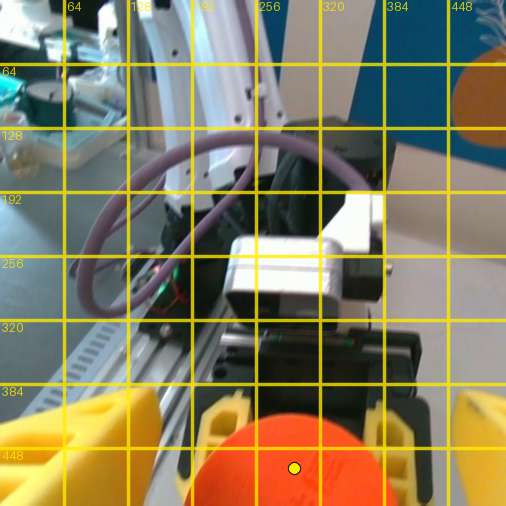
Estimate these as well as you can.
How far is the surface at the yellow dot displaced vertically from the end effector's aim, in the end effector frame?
1.7 centimeters down
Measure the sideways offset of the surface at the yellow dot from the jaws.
0.3 centimeters to the left
